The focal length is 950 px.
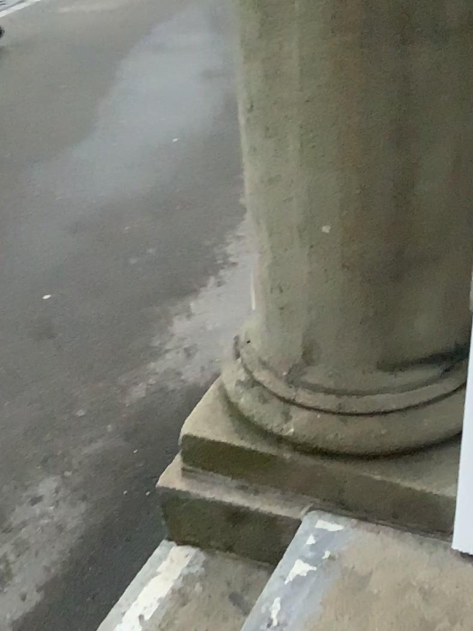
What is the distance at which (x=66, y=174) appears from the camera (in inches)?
159

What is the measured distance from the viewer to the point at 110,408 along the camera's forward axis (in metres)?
2.54

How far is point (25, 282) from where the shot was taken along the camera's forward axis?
3.22 metres

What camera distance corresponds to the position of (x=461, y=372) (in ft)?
5.55

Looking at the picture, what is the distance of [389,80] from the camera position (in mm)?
1425

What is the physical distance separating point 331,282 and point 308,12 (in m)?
0.44

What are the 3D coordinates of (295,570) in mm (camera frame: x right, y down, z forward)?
(105, 455, 1663)

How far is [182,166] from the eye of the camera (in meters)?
4.01

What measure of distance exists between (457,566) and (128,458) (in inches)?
38.1

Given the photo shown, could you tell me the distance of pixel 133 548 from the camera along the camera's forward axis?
2032 mm

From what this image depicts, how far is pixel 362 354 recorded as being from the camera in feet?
5.53

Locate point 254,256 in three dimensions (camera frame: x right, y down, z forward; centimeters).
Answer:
(3, -10, 169)

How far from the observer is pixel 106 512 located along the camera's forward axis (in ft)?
7.10

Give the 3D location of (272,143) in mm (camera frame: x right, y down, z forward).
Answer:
(58, -271, 1537)
